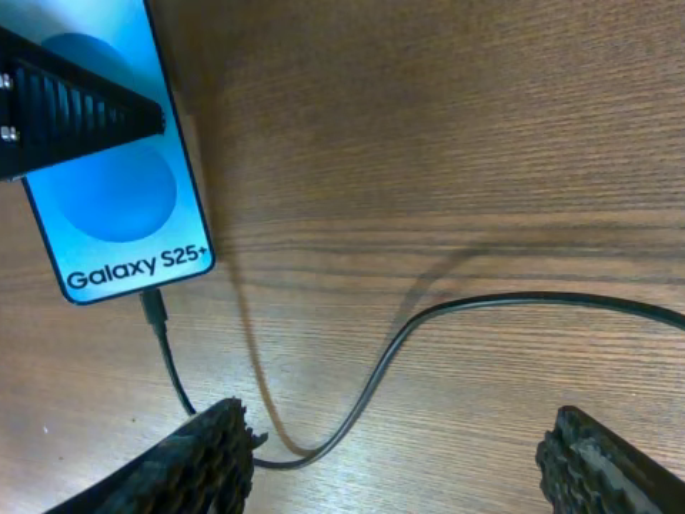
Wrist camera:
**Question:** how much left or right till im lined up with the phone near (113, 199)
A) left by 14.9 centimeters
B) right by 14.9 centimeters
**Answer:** A

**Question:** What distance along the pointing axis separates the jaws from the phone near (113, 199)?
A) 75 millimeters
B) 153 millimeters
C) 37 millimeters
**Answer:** B

